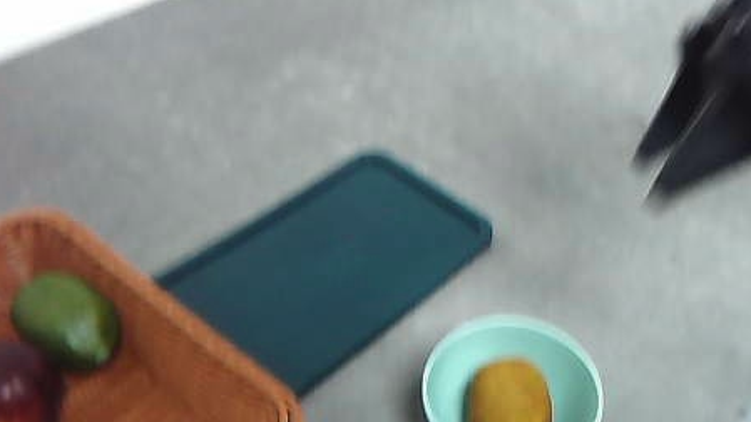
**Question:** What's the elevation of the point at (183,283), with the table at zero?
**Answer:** Roughly 0.000 m

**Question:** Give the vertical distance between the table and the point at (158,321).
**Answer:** Roughly 0.057 m

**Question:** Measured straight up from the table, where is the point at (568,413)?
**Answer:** Roughly 0.025 m

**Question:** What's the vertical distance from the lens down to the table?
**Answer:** Roughly 0.466 m

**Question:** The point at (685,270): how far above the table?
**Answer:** Roughly 0.000 m

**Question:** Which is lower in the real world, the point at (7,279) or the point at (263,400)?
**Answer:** The point at (7,279)

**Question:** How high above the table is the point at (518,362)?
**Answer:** Roughly 0.041 m

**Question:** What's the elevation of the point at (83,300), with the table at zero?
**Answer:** Roughly 0.062 m

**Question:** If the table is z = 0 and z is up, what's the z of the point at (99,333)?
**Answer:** Roughly 0.051 m

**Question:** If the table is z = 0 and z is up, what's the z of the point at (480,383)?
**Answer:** Roughly 0.038 m

